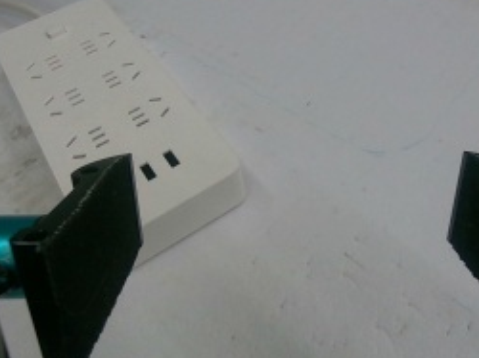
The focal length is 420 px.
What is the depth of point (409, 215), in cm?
22.5
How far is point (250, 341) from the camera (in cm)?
19.5
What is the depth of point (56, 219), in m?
0.08
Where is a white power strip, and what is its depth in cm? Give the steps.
Position in the image: (106, 104)
Opposite edges: (54, 172), (170, 77)
Size in the image = sqrt((170 - 54)^2 + (172 - 77)^2) = 150 px
True size: about 8.9 cm
Depth = focal length * true size / size in the image = 420 * 8.9 / 150 = 24.9 cm
